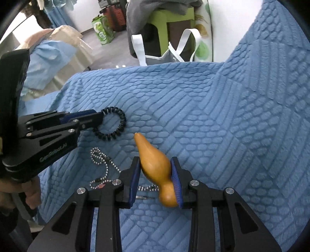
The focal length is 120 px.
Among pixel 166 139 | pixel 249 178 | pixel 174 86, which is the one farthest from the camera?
pixel 174 86

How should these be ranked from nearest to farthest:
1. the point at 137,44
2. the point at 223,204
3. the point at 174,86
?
the point at 223,204 → the point at 174,86 → the point at 137,44

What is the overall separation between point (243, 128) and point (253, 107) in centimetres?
2.7

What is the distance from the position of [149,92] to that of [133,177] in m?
0.13

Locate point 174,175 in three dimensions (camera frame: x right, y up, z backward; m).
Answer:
(0.018, -0.040, -0.098)

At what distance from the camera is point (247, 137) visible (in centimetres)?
10.2

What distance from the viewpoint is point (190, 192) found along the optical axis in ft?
0.23

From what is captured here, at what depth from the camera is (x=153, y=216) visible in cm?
11.9

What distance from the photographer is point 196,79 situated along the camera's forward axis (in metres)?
0.17

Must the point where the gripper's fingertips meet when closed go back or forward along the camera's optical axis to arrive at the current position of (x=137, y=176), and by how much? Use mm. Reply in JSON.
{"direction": "back", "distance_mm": 33}

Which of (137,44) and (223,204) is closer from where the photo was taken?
(223,204)

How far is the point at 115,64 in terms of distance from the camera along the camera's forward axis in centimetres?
83.3

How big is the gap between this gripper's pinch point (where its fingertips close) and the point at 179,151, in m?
0.04

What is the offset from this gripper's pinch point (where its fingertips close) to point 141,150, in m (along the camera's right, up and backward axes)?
(-0.013, 0.015, 0.013)

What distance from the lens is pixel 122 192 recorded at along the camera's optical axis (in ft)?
0.23

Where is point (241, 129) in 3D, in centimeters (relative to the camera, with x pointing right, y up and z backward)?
(10.2, 0.0, -11.1)

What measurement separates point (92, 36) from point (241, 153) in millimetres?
2105

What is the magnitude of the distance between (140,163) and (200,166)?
0.244 ft

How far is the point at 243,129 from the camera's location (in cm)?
10.9

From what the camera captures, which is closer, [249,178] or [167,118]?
[249,178]

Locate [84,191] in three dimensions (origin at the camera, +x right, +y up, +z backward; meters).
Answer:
(-0.046, -0.041, -0.061)

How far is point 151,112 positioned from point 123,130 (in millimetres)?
45

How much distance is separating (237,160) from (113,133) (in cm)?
16.2

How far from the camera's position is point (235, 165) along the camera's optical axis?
0.11 meters

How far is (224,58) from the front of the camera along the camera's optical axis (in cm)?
35.7

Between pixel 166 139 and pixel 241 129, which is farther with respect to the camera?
pixel 166 139

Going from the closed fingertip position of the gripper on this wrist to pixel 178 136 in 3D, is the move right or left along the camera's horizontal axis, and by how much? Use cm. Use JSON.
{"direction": "right", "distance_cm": 3.1}
